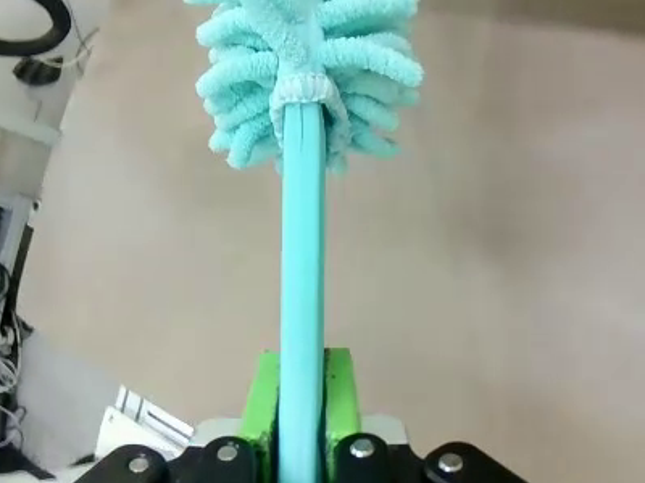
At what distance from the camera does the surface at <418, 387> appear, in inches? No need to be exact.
Maybe 17 in.
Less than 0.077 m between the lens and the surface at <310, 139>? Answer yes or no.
no
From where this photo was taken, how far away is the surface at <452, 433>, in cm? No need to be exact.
The camera is 40 cm from the surface at <452, 433>.
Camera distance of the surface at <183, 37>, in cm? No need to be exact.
The depth is 59 cm.
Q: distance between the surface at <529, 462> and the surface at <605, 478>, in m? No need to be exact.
It comes to 0.06 m.
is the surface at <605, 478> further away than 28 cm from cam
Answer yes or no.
yes
